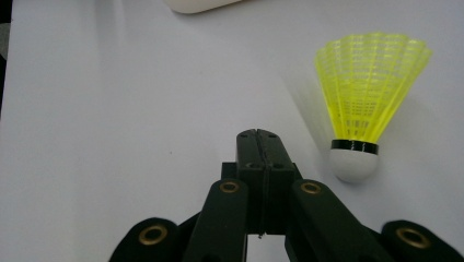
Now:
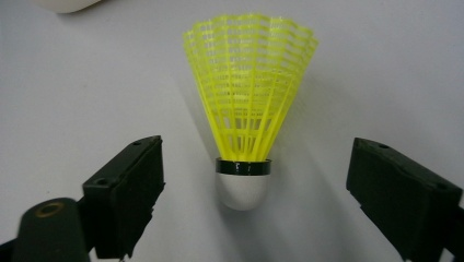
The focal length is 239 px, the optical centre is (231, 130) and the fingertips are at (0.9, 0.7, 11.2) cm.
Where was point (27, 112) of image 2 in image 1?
[149, 88]
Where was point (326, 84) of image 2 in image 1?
[408, 98]
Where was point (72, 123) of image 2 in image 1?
[191, 101]
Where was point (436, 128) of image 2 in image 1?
out of view
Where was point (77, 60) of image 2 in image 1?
[193, 51]
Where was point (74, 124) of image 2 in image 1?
[193, 102]
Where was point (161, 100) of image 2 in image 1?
[269, 93]
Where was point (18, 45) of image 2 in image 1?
[139, 34]
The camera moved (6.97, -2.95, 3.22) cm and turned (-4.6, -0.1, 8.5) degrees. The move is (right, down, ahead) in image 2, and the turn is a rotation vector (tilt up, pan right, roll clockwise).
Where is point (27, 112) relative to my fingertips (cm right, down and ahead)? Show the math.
Match in image 1: (149, 88)
Lens distortion: small
Corrected for the turn = (149, 88) rotated by (4.6, 0.1, -8.5) degrees = (141, 81)
Shift in x = 141 - 27 = 114 px
Pixels from centre = 141 - 231 = -90 px
Depth = (focal length * move right - pixels from centre * move ahead) / shift = (239 * 6.97 - (-90) * 3.22) / 114 = (1665.83 - (-289.8)) / 114 = 1955.63 / 114 = 17.2 cm
Right of the camera = (x - centre x) * depth / focal length = (27 - 231) * 17.2 / 239 = -14.7 cm
Down from the camera = (y - centre y) * depth / focal length = (112 - 130) * 17.2 / 239 = -1.3 cm
Offset = (right, down, depth) - fingertips = (-14.7, -1.3, 17.2) - (0.9, 0.7, 11.2) = (-15.6, -2.0, 6.0) cm
Is that point where the fingertips would close? no
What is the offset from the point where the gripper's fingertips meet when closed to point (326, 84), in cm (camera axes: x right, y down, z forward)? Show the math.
Match in image 1: (408, 98)
Lens distortion: small
Corrected for the turn = (408, 98) rotated by (4.6, 0.1, -8.5) degrees = (404, 52)
Shift in x = 404 - 326 = 78 px
Pixels from centre = 404 - 231 = 173 px
Depth = (focal length * move right - pixels from centre * move ahead) / shift = (239 * 6.97 - 173 * 3.22) / 78 = (1665.83 - 557.06) / 78 = 1108.77 / 78 = 14.2 cm
Right of the camera = (x - centre x) * depth / focal length = (326 - 231) * 14.2 / 239 = 5.6 cm
Down from the camera = (y - centre y) * depth / focal length = (84 - 130) * 14.2 / 239 = -2.7 cm
Offset = (right, down, depth) - fingertips = (5.6, -2.7, 14.2) - (0.9, 0.7, 11.2) = (4.7, -3.4, 3.0) cm
Is that point where the fingertips would close? no
